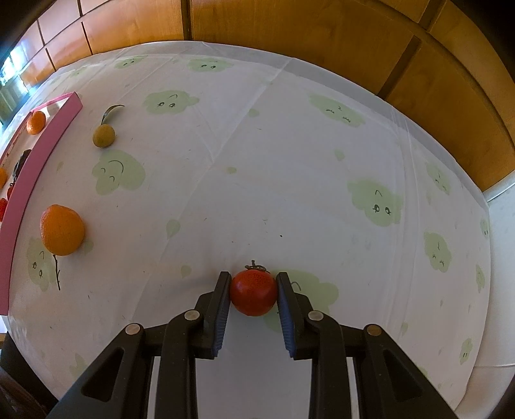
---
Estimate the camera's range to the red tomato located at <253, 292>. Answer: 10.5 centimeters
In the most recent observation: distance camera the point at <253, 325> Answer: 11.6 centimeters
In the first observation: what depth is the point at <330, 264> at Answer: 13.5 centimeters
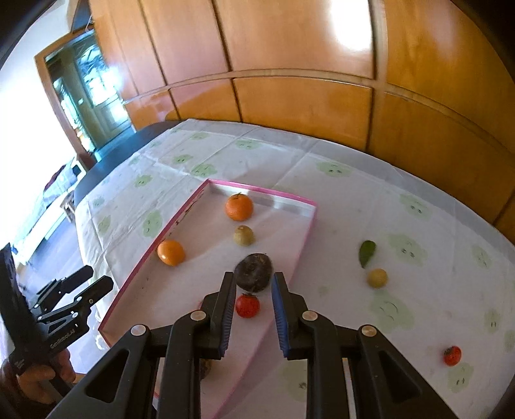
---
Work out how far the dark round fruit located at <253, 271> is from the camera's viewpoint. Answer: 21.2 centimeters
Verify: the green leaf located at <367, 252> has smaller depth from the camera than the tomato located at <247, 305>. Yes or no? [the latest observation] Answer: No
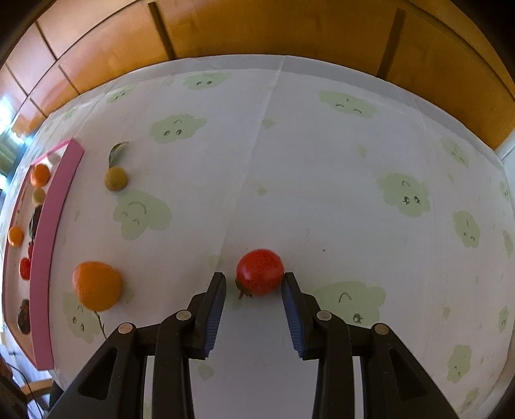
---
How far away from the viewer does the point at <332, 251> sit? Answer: 13.0 centimeters
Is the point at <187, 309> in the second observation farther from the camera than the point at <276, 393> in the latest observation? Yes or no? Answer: Yes
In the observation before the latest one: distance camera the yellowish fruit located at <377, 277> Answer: 19.4 centimeters
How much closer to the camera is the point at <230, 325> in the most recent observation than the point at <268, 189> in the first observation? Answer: 2.9 centimeters
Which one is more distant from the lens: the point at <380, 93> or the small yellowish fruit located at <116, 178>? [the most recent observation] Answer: The point at <380, 93>
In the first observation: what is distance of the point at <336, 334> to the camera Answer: 6.4 centimeters
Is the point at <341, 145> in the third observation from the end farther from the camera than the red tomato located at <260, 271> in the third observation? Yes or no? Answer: Yes
